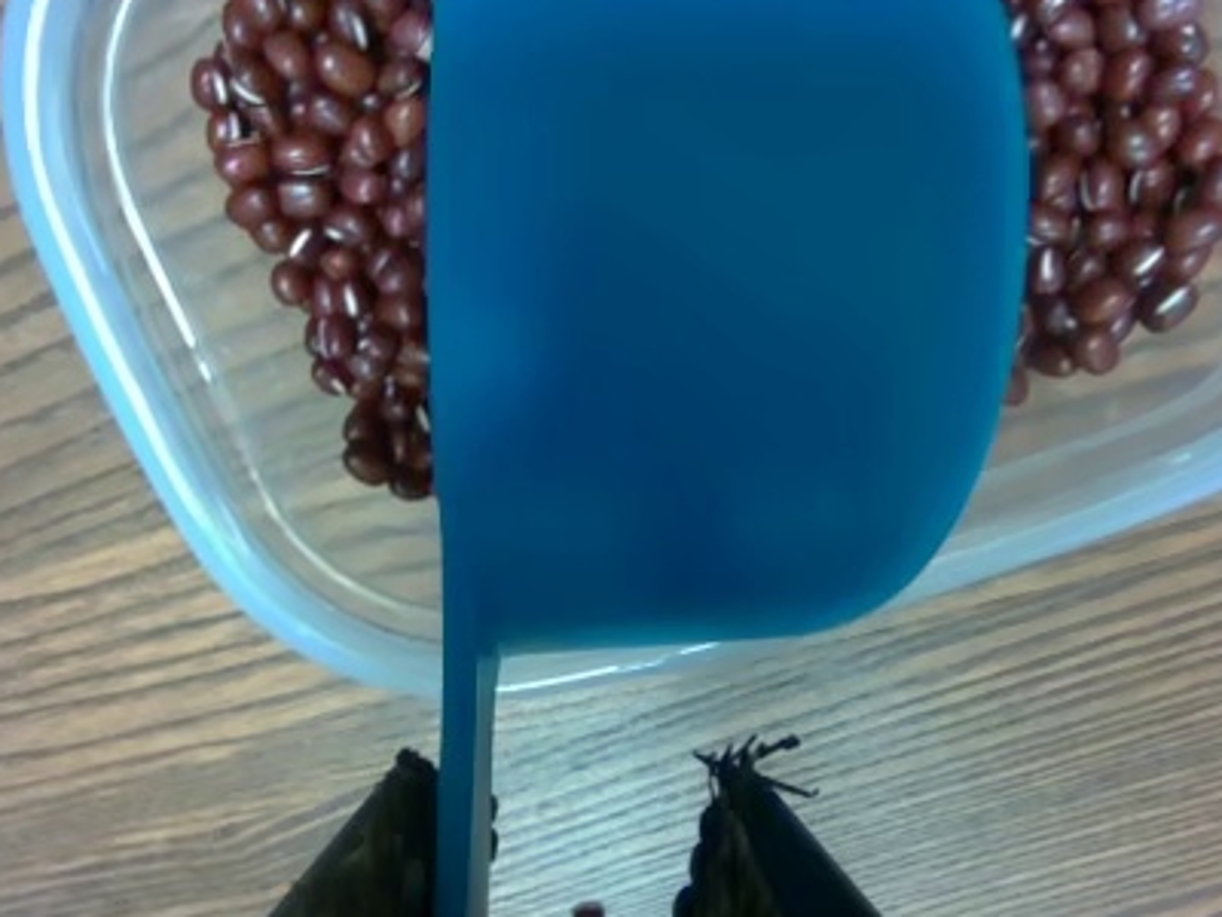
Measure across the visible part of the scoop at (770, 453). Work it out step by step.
Actual span ≈ 6.6 cm
Edges: (438, 453), (985, 453)
Span in pixels = 985 - 438 = 547 px
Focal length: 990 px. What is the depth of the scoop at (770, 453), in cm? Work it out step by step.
Distance = focal length · actual span / span in pixels = 990 · 6.6 / 547 = 11.9 cm
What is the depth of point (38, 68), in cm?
10.7
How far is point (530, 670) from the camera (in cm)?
21.5
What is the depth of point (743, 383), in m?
0.117
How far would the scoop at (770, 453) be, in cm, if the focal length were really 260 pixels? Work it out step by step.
Distance = focal length · actual span / span in pixels = 260 · 6.6 / 547 = 3.1 cm
